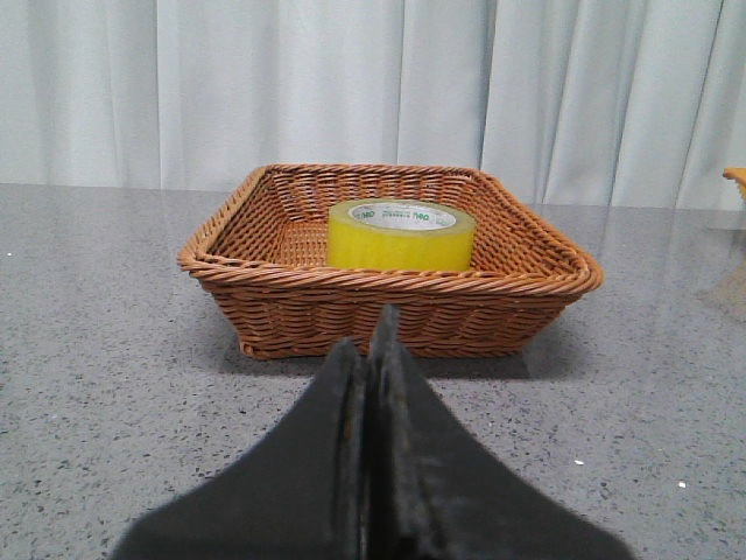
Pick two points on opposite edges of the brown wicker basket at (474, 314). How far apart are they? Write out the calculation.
Actual span: about 24.0 cm
Opposite edges: (178, 261), (592, 259)
Span in the image = sqrt((592 - 178)^2 + (261 - 259)^2) = 414 px
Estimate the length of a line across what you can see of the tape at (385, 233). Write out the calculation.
Actual span: about 10.4 cm
Opposite edges: (328, 231), (472, 238)
Span in the image = sqrt((472 - 328)^2 + (238 - 231)^2) = 144 px
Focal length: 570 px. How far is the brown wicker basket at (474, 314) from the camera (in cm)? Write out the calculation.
Depth = focal length * actual span / span in the image = 570 * 24.0 / 414 = 33.0 cm
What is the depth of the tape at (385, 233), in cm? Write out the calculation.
Depth = focal length * actual span / span in the image = 570 * 10.4 / 144 = 41.2 cm
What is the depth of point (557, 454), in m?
0.273
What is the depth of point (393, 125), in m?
0.758
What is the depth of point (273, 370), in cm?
33.5
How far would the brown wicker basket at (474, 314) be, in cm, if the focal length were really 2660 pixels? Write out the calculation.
Depth = focal length * actual span / span in the image = 2660 * 24.0 / 414 = 154.2 cm
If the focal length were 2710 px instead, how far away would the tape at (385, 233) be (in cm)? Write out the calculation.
Depth = focal length * actual span / span in the image = 2710 * 10.4 / 144 = 195.7 cm
